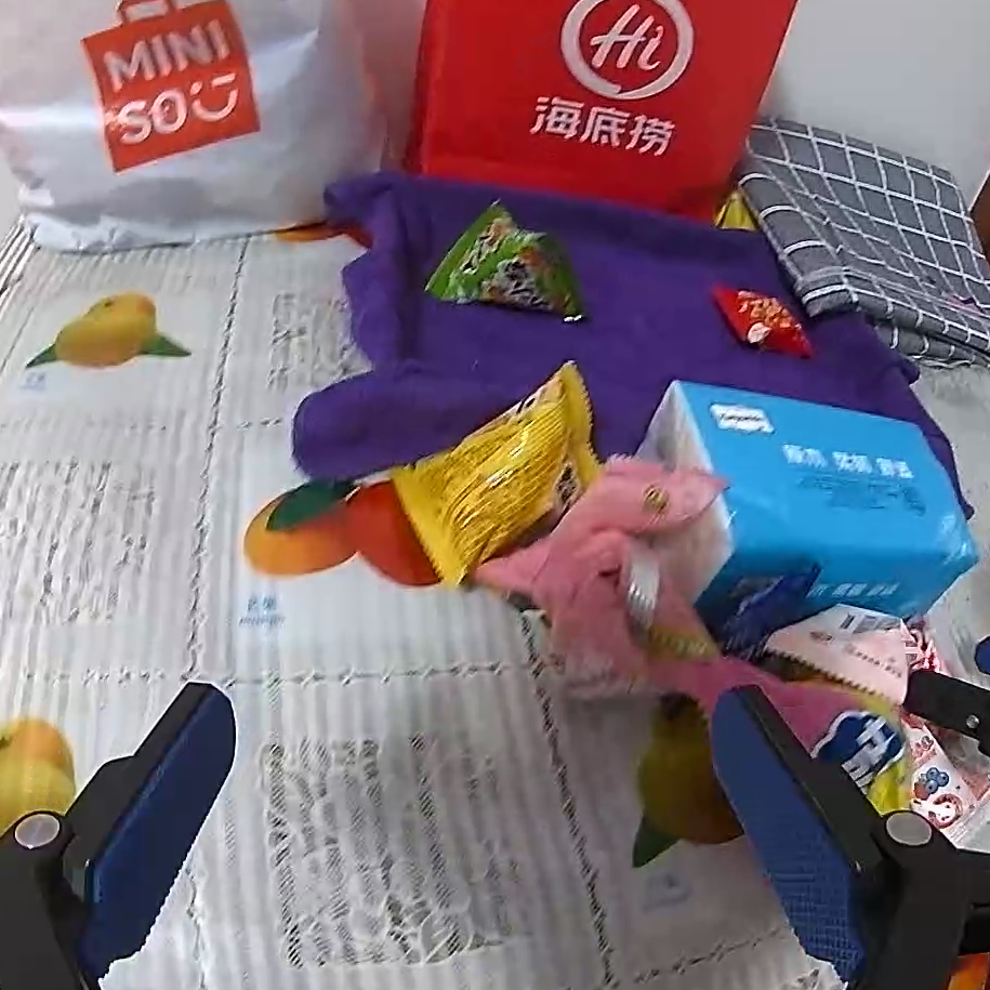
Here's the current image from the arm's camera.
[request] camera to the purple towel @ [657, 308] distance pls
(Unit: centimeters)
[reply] 39.8 centimeters.
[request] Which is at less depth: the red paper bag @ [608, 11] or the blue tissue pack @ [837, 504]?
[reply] The blue tissue pack.
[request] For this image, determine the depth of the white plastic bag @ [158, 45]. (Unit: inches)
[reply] 10.2 inches.
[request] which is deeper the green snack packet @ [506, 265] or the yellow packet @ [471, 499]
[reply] The green snack packet.
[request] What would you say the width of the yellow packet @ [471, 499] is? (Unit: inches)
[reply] 1.7 inches.
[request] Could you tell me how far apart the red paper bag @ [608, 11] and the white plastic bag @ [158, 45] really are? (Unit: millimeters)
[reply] 258 millimeters.
